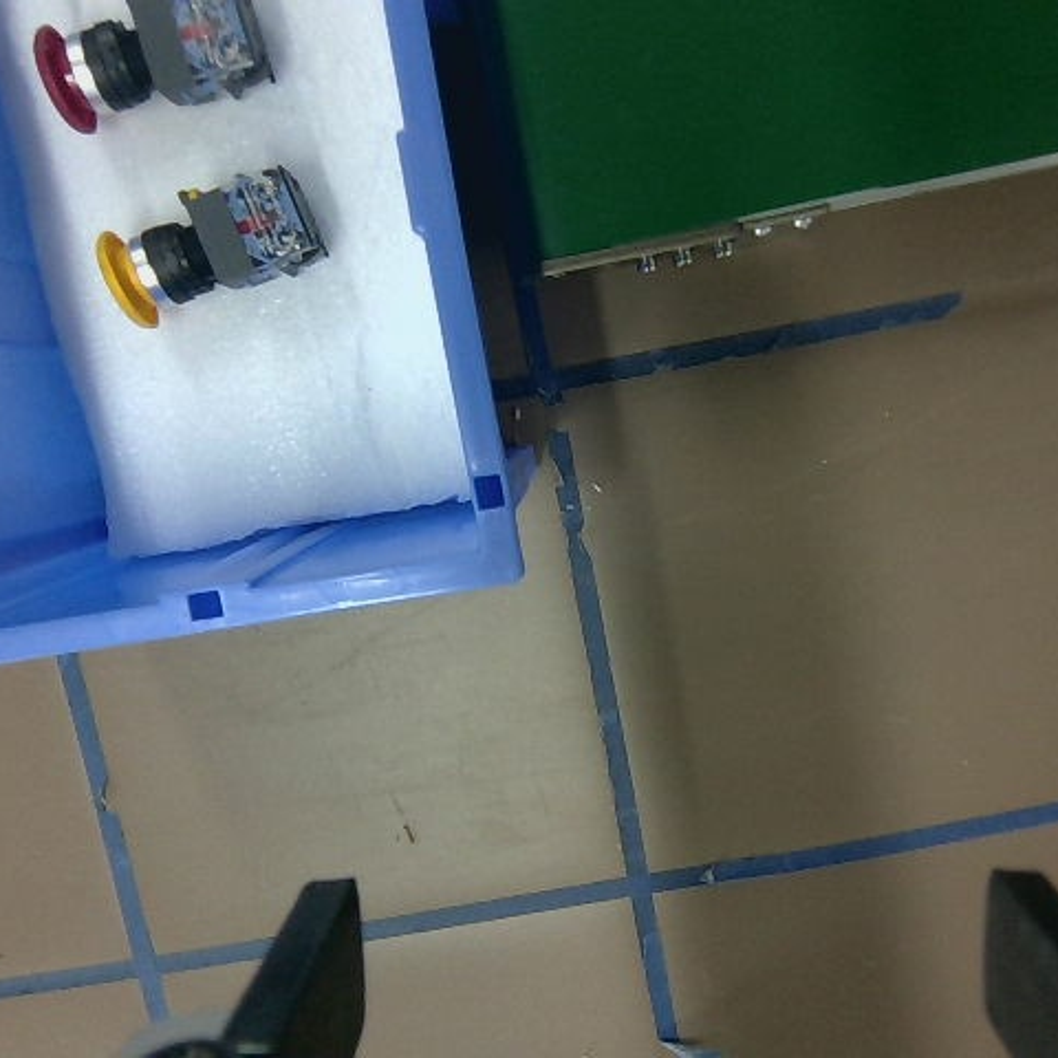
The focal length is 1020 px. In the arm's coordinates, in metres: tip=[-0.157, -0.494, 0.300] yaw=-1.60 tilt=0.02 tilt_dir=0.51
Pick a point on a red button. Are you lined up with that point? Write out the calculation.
Red button: pixel (150, 58)
Spot straight below the gripper: (625, 594)
Error right in the image ≈ -0.175 m
Error up in the image ≈ 0.216 m
Image right, in the arm's axes = (cos(yaw), sin(yaw)) = (cos(-1.60), sin(-1.60)) = (-0.029, -1.000)
Image up, in the arm's axes = (-sin(yaw), cos(yaw)) = (1.000, -0.029)
Move = error right × image right + error up × image up = -0.175 × (-0.029, -1.000) + 0.216 × (1.000, -0.029) = (0.221, 0.169) m
New position = tip + move = (-0.157, -0.494) + (0.221, 0.169) = (0.064, -0.325) m
Distance to move = √(0.221² + 0.169²) = 0.278 m
Lined up (within 0.02 m)? 0.278 ≥ 0.02, so no
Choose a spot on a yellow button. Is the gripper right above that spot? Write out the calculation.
Yellow button: pixel (219, 236)
Spot straight below the gripper: (625, 594)
Error right in the image ≈ -0.154 m
Error up in the image ≈ 0.152 m
Image right, in the arm's axes = (cos(yaw), sin(yaw)) = (cos(-1.60), sin(-1.60)) = (-0.029, -1.000)
Image up, in the arm's axes = (-sin(yaw), cos(yaw)) = (1.000, -0.029)
Move = error right × image right + error up × image up = -0.154 × (-0.029, -1.000) + 0.152 × (1.000, -0.029) = (0.156, 0.150) m
New position = tip + move = (-0.157, -0.494) + (0.156, 0.150) = (-0.001, -0.344) m
Distance to move = √(0.156² + 0.150²) = 0.216 m
Lined up (within 0.02 m)? 0.216 ≥ 0.02, so no
